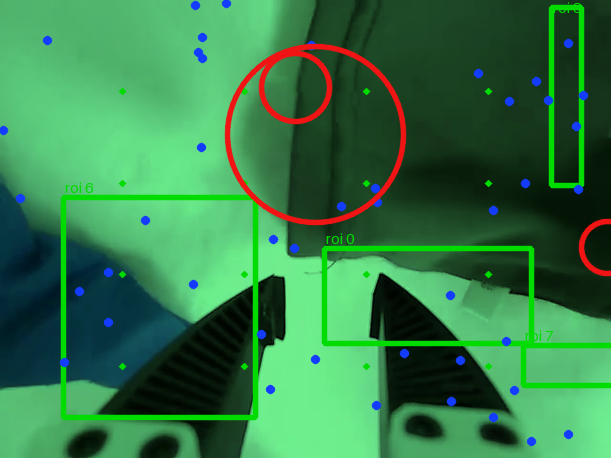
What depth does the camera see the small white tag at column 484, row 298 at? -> 20.2 centimeters.
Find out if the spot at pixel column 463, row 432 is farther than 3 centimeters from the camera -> Yes.
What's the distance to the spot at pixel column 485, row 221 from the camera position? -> 17.7 centimeters.
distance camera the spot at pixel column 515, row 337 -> 21.1 centimeters.
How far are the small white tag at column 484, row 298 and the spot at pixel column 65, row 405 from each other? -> 21.6 centimeters.
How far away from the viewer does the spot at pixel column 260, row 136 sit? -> 15.4 centimeters.
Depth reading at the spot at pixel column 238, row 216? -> 17.1 centimeters.
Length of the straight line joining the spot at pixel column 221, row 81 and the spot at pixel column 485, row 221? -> 11.7 centimeters.
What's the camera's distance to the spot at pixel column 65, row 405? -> 22.6 centimeters.
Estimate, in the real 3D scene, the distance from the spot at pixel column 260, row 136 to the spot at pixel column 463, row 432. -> 11.3 centimeters.
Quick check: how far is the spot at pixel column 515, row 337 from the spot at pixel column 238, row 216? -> 14.7 centimeters.
